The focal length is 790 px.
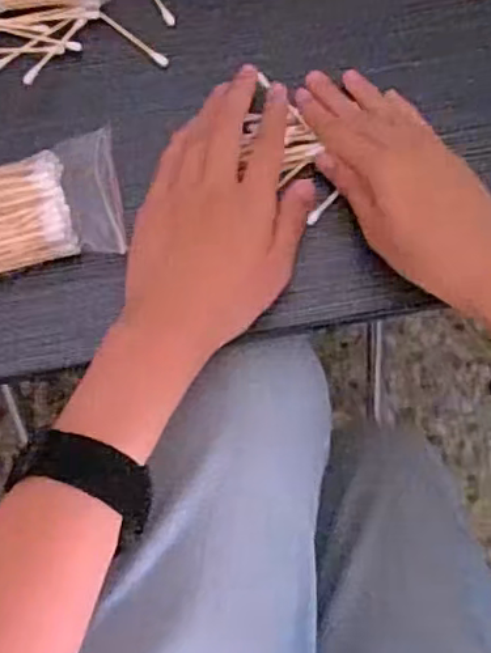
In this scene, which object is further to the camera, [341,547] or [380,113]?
[341,547]

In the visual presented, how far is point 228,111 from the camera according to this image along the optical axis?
423mm

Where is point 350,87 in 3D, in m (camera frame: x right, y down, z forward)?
(0.060, -0.137, 0.447)

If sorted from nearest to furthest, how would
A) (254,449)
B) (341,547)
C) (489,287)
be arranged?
1. (489,287)
2. (254,449)
3. (341,547)

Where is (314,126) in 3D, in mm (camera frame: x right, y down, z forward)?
(38, -111, 432)

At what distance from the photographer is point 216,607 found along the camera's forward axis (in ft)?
1.281

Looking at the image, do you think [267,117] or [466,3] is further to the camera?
[466,3]

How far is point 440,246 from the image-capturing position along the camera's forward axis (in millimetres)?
375

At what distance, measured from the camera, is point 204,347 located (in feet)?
1.215

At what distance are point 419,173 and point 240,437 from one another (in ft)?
0.517

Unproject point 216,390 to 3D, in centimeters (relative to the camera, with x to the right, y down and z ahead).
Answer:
(-1.5, 3.1, 39.7)

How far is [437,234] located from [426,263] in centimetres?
1.5

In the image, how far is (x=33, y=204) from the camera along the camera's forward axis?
396mm

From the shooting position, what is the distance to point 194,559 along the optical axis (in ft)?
1.293

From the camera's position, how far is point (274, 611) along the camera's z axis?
404 mm

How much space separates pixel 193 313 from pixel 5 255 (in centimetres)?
10.9

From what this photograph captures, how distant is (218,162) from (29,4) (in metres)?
0.162

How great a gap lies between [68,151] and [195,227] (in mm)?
97

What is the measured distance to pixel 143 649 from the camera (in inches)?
15.29

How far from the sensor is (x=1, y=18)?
0.461 metres

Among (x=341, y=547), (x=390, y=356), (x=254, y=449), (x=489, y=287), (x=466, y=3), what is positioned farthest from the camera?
(x=390, y=356)

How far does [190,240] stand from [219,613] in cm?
18.0

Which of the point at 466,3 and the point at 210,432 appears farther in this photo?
the point at 466,3
